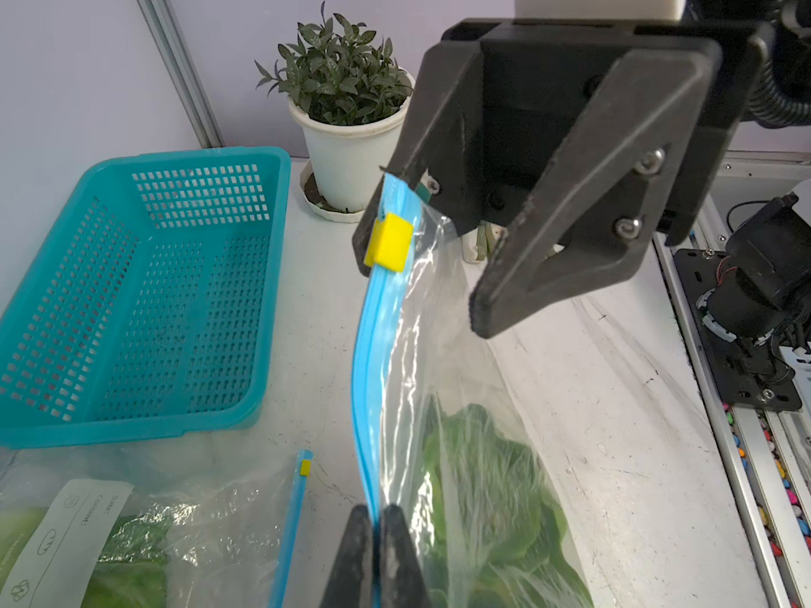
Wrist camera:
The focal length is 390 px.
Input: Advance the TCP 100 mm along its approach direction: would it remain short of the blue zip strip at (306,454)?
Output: Yes
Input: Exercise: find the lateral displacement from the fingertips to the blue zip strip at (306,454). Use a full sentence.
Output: Lining my fingers up with the blue zip strip at (306,454) takes a sideways move of 76 mm to the left.
